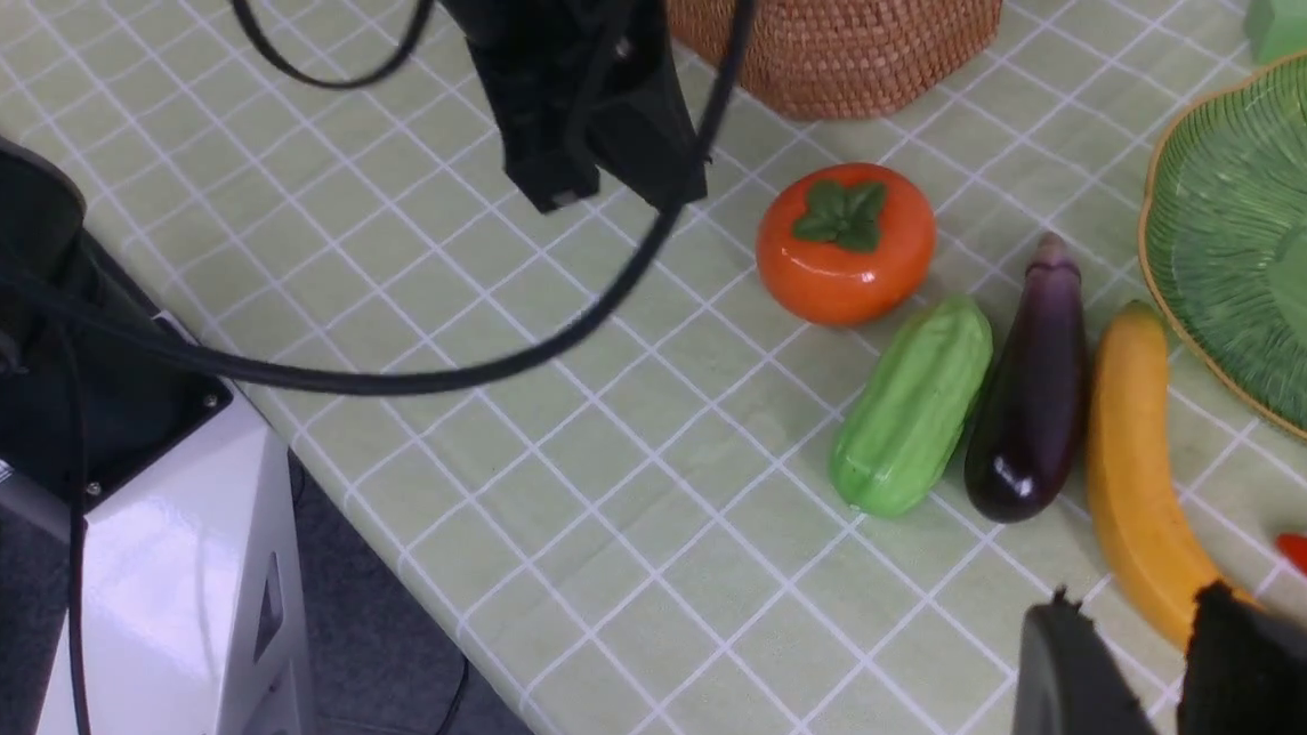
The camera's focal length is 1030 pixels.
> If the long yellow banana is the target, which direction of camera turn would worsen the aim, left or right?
Left.
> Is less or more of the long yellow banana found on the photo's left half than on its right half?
Less.
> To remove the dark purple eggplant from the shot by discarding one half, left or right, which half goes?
Right.
